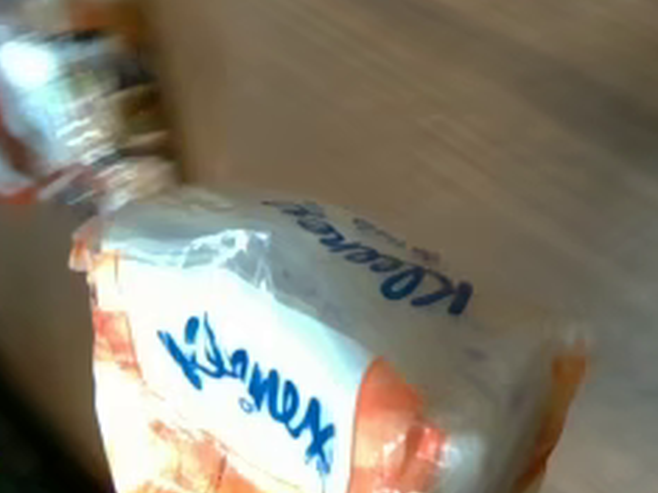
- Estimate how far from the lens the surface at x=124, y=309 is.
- ~11.2 cm
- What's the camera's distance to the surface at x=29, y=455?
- ~43.8 cm
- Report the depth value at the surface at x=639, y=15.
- ~14.8 cm
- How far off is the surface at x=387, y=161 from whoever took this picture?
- ~20.6 cm
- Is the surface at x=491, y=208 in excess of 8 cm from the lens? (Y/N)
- Y
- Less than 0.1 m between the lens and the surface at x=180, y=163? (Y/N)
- N
